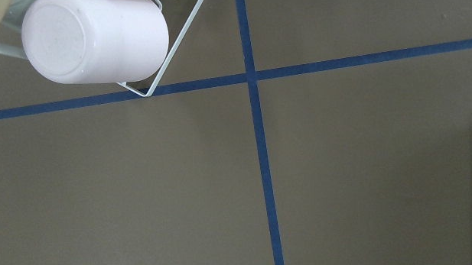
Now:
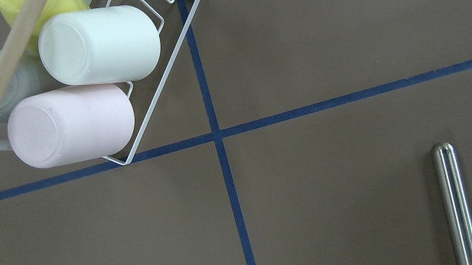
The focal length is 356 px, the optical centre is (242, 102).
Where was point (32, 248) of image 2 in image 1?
[34, 175]
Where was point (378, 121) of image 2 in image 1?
[434, 83]
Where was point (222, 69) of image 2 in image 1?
[266, 1]
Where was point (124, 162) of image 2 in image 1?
[144, 93]
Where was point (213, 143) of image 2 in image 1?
[246, 84]
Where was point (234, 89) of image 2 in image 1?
[277, 27]
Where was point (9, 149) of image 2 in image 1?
[21, 56]
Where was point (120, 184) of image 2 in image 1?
[137, 117]
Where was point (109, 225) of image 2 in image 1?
[121, 160]
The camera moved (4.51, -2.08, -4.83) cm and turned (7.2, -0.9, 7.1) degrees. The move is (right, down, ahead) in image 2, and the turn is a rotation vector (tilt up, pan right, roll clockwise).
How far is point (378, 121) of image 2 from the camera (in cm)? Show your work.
In image 1: (434, 83)
Lens distortion: small
Corrected for the turn = (434, 83) rotated by (-7.2, 0.9, -7.1) degrees = (440, 104)
Shift in x = 440 - 378 = 62 px
Pixels from centre = 440 - 242 = 198 px
Depth = (focal length * move right - pixels from centre * move ahead) / shift = (356 * 4.51 - 198 * (-4.83)) / 62 = (1605.56 - (-956.34)) / 62 = 2561.9 / 62 = 41.3 cm
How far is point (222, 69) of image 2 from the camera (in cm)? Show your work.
In image 1: (266, 1)
Lens distortion: small
Corrected for the turn = (266, 1) rotated by (-7.2, 0.9, -7.1) degrees = (261, 45)
Shift in x = 261 - 222 = 39 px
Pixels from centre = 261 - 242 = 19 px
Depth = (focal length * move right - pixels from centre * move ahead) / shift = (356 * 4.51 - 19 * (-4.83)) / 39 = (1605.56 - (-91.77)) / 39 = 1697.33 / 39 = 43.5 cm
